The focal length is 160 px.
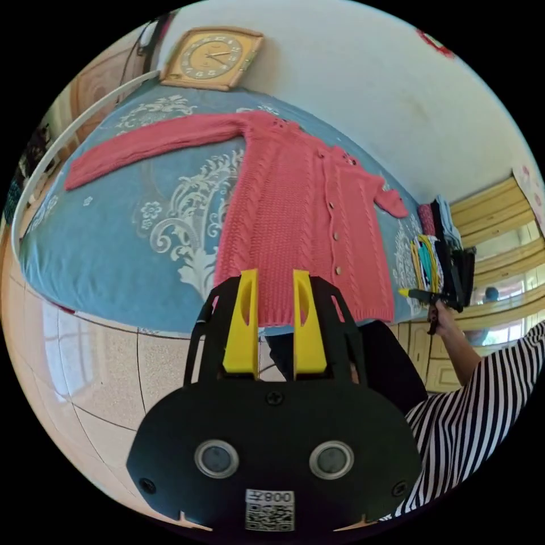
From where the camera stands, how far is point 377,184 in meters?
0.479

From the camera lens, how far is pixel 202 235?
23.7 cm

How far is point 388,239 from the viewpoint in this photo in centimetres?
50.4

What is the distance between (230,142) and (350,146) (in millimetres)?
641

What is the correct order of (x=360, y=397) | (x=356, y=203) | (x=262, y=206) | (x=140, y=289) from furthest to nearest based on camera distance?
(x=356, y=203) > (x=262, y=206) > (x=140, y=289) > (x=360, y=397)

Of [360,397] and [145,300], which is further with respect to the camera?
[145,300]

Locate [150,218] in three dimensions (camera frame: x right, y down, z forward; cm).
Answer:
(-20.5, -9.8, 20.4)

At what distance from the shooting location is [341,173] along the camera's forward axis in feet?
1.379

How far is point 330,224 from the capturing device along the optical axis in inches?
13.28

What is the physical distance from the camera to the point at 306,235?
0.305 m

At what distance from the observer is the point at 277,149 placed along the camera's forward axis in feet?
1.091

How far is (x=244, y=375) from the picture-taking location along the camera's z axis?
0.201 ft

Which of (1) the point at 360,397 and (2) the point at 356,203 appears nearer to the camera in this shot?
(1) the point at 360,397

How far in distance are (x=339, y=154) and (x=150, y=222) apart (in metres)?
0.639

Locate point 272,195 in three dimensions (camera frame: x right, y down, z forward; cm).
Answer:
(-0.3, -16.3, 29.3)

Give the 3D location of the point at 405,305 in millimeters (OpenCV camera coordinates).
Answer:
(491, 104, 474)

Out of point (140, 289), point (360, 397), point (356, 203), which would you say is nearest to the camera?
point (360, 397)

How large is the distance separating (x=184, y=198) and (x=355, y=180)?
520 millimetres

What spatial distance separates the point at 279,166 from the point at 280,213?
0.460 feet

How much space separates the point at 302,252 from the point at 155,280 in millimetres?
252

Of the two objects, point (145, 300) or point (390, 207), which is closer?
point (145, 300)

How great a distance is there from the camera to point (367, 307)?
347mm

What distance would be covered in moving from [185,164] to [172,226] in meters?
0.150
